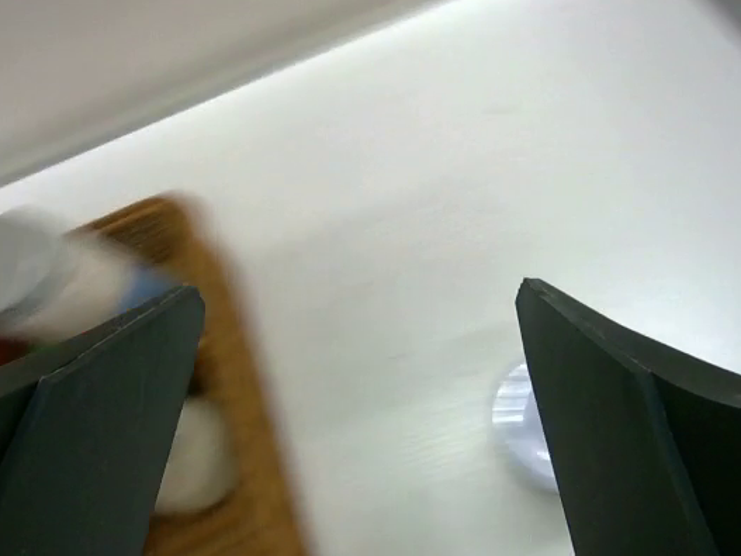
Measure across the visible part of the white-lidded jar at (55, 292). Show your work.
Real size: about 6.4 cm
Edges: (36, 341), (79, 234)
Size in the image = sqrt((79 - 36)^2 + (341 - 234)^2) = 115 px
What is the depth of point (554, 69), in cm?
44.3
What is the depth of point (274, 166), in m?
0.465
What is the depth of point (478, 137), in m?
0.430
